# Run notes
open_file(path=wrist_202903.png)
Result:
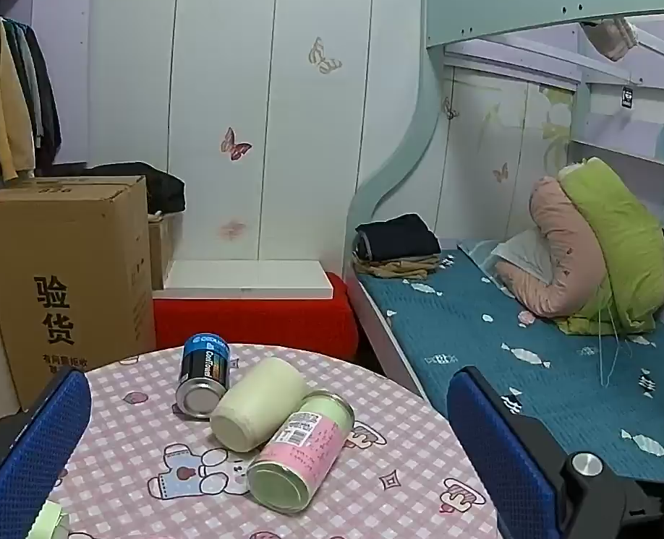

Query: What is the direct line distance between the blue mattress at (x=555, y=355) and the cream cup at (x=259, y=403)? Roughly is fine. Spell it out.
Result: One hundred thirteen centimetres
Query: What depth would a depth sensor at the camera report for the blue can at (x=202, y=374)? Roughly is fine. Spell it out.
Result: Fifty centimetres
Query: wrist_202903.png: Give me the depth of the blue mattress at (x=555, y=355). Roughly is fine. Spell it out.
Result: One hundred twenty-seven centimetres
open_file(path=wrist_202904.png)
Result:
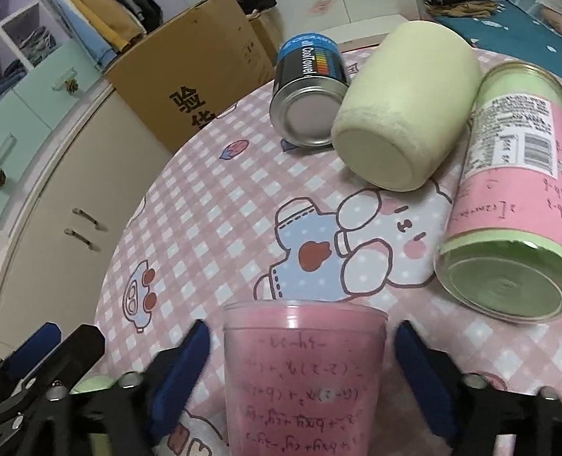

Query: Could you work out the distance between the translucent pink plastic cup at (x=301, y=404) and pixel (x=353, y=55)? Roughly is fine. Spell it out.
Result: Thirty-five centimetres
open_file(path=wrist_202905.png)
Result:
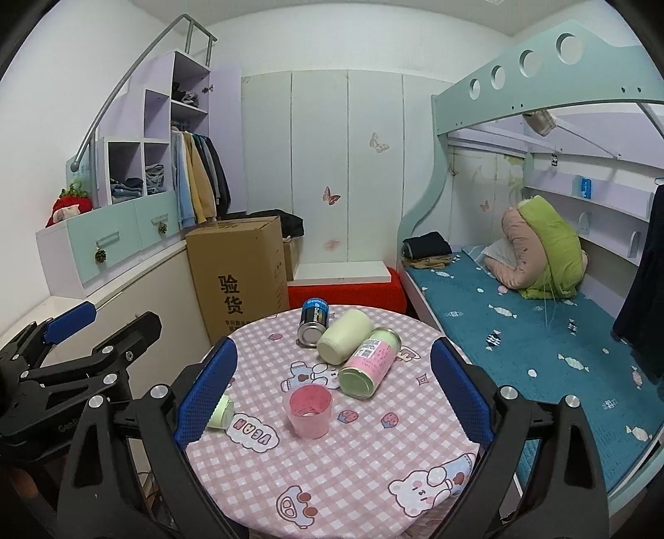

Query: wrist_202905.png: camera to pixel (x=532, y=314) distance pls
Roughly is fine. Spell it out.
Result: One hundred one centimetres
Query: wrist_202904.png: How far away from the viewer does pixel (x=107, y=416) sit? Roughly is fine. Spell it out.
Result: Five centimetres
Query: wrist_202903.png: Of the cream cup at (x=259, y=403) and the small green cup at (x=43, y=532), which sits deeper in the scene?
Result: The cream cup
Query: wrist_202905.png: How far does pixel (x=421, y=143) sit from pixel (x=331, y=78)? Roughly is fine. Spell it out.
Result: Eighty centimetres
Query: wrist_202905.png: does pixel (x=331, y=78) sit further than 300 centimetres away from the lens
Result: Nope
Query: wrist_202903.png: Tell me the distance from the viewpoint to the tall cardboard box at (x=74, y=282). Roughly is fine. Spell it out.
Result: One hundred seven centimetres
